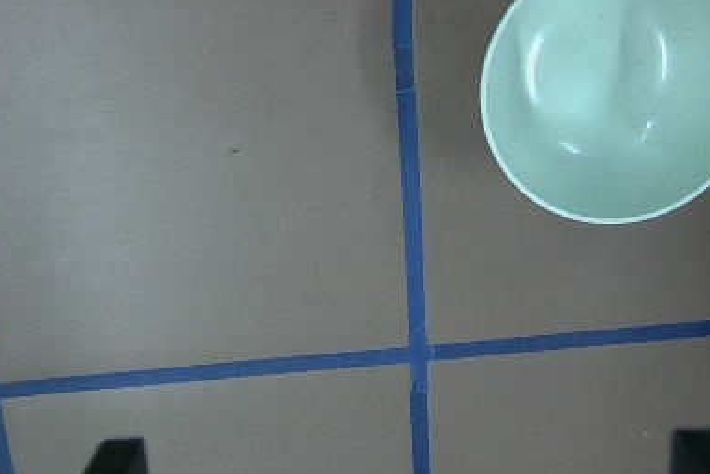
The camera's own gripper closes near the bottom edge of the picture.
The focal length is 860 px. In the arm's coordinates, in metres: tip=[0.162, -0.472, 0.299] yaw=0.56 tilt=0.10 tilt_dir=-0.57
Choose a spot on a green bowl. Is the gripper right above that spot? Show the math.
Green bowl: pixel (622, 78)
Going straight down, the gripper lands at: (339, 138)
Error right in the image ≈ 0.149 m
Error up in the image ≈ 0.029 m
Image right, in the arm's axes = (cos(yaw), sin(yaw)) = (cos(0.56), sin(0.56)) = (0.847, 0.531)
Image up, in the arm's axes = (-sin(yaw), cos(yaw)) = (-0.531, 0.847)
Move = error right × image right + error up × image up = 0.149 × (0.847, 0.531) + 0.029 × (-0.531, 0.847) = (0.111, 0.104) m
Goal = tip + move = (0.162, -0.472) + (0.111, 0.104) = (0.273, -0.368) m
Length of the move = √(0.111² + 0.104²) = 0.152 m
Lined up (within 0.02 m)? 0.152 ≥ 0.02, so no
